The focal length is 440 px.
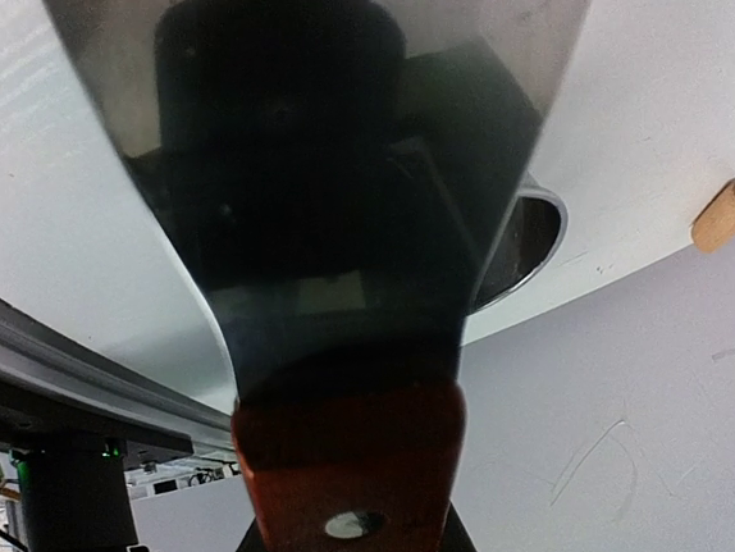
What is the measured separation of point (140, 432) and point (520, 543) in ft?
0.960

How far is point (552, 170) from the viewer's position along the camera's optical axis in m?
0.156

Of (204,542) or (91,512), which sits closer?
(91,512)

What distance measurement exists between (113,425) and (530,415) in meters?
0.306

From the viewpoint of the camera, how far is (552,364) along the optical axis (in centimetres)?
35.3

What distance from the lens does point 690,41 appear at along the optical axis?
0.110 metres

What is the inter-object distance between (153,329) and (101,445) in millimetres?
85

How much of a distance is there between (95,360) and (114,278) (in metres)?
0.067

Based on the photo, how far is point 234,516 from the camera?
34.1cm

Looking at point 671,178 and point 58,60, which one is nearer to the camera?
point 58,60

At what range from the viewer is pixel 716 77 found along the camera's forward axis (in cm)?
13.2

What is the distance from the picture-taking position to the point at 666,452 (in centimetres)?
30.4

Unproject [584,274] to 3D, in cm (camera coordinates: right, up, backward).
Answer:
(15.2, 0.1, -28.3)

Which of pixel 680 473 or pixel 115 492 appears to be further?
pixel 680 473

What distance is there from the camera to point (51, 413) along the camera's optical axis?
154mm

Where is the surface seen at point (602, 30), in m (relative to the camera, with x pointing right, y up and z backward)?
(0.067, 0.069, -0.100)

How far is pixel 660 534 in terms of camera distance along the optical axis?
0.901 feet

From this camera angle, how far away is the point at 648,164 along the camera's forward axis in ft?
0.580

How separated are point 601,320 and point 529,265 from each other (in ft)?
0.918

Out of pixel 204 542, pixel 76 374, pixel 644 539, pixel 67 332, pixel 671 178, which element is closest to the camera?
pixel 67 332

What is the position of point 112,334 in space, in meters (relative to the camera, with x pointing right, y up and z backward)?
(-0.100, -0.023, -0.152)

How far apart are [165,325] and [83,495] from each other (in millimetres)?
102

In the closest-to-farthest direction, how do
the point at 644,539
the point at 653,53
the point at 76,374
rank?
the point at 653,53
the point at 76,374
the point at 644,539
